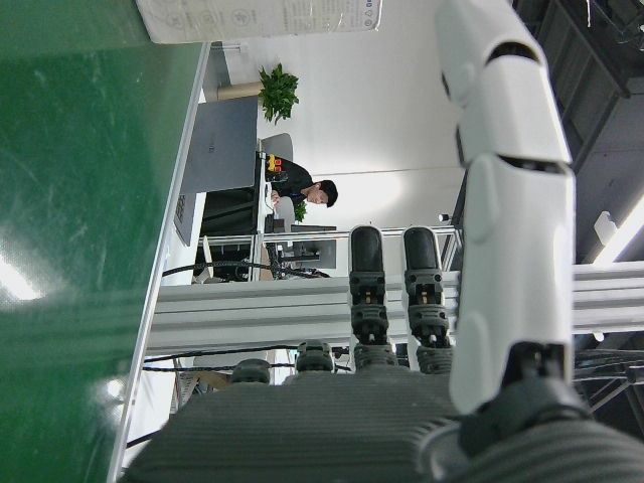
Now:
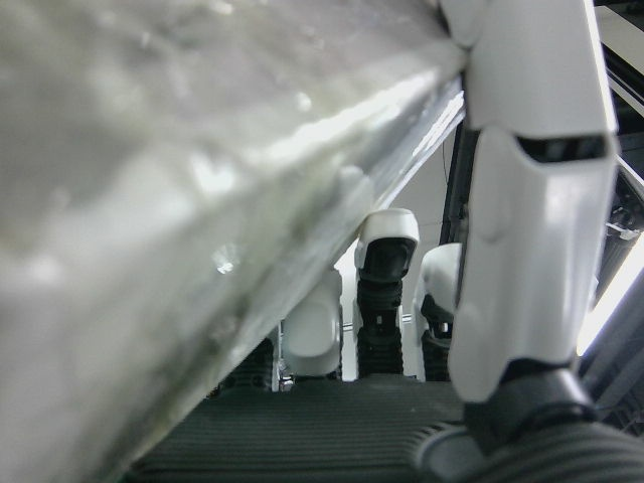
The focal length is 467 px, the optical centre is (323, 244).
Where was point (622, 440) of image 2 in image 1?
on the gripper
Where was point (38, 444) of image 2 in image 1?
out of view
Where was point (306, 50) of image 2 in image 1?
out of view
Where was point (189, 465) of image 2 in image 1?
on the gripper
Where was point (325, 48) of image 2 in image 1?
out of view
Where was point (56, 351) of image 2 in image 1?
out of view
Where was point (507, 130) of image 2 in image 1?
moved
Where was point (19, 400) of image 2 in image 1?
out of view
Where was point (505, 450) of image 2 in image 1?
on the gripper
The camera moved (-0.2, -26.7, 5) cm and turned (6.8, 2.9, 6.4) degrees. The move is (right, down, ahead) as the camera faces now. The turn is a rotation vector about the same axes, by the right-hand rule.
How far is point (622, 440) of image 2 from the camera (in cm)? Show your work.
Same point in image 1: it moves with the camera, so can't triangulate
Depth ≈ 6.8 cm
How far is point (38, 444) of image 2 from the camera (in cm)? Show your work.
Same point in image 1: out of view, so can't triangulate
Depth ≈ 9.8 cm
